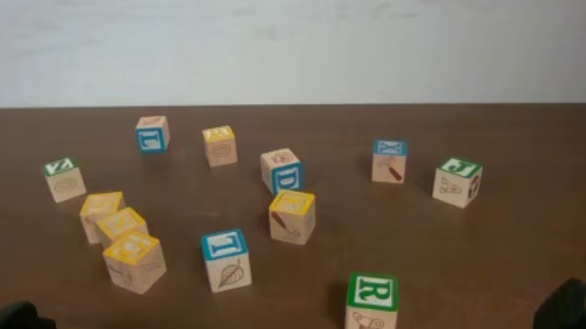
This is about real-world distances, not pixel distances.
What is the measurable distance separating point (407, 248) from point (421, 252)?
0.01 meters

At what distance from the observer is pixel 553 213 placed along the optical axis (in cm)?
40.3

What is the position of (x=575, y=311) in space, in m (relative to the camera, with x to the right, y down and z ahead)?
(0.052, 0.027, 0.087)

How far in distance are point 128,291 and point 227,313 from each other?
80 mm

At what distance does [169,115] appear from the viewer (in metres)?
0.62

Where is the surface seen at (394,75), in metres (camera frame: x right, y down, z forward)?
(0.128, -0.114, 0.596)

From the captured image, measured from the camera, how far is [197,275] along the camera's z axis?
35.1 centimetres

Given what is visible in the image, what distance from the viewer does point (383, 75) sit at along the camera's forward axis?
1.960ft

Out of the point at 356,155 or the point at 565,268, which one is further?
the point at 356,155

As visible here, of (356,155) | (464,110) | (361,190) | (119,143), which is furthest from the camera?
(464,110)

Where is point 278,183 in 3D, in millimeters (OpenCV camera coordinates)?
(-14, 18, 434)

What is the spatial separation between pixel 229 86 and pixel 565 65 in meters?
0.42

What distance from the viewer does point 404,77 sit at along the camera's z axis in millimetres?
597

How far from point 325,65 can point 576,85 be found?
12.12 inches

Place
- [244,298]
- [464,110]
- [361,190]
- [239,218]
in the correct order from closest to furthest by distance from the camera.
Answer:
1. [244,298]
2. [239,218]
3. [361,190]
4. [464,110]

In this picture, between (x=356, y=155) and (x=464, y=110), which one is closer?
(x=356, y=155)

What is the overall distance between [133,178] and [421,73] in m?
0.37

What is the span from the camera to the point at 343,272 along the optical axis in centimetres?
35.0

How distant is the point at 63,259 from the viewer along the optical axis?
370mm

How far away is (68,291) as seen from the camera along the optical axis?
1.115ft

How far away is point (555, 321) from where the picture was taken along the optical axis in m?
0.09

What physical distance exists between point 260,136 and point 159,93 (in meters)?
0.18
